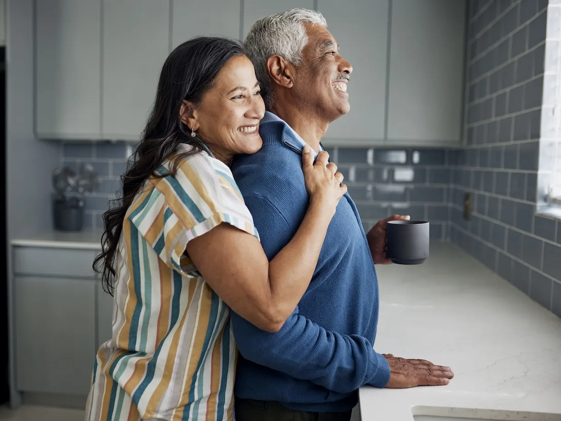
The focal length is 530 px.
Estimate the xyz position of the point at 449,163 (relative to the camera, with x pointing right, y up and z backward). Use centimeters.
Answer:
(99, 27, -312)

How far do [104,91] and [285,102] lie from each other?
199 cm

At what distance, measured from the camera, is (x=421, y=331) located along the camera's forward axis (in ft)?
4.34

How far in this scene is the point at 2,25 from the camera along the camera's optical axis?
265 cm

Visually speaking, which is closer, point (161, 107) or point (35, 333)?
point (161, 107)

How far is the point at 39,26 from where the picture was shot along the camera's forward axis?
2.90 m

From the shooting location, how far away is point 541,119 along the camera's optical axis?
5.60 ft

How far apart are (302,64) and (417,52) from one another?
180 centimetres

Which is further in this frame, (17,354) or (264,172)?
(17,354)

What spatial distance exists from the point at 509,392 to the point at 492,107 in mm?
1601

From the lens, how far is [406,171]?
3153 millimetres

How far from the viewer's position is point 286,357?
3.06ft

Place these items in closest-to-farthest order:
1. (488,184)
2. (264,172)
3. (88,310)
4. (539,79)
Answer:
(264,172) → (539,79) → (488,184) → (88,310)

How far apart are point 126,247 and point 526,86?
1.52 metres

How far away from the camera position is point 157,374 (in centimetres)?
97

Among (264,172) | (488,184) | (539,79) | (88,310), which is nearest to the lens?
(264,172)

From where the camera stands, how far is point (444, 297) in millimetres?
1700

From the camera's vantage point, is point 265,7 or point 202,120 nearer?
point 202,120

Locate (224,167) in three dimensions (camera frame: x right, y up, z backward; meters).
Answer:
(-0.10, 0.07, -0.93)

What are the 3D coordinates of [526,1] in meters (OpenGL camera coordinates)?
(0.87, 0.74, -1.88)

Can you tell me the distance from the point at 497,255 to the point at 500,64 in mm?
784

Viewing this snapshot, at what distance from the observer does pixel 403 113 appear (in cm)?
284

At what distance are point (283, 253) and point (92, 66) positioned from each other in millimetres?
2448
